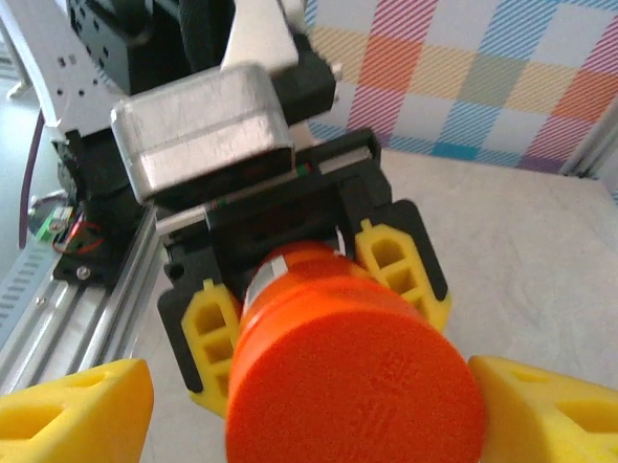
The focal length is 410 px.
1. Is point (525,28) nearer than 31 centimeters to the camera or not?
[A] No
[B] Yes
[A]
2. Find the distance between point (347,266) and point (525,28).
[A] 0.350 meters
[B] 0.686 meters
[B]
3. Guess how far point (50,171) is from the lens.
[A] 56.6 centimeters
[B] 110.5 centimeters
[A]
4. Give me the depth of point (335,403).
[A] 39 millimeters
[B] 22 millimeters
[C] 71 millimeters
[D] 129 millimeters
[C]
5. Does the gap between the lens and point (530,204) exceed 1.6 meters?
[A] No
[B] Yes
[A]
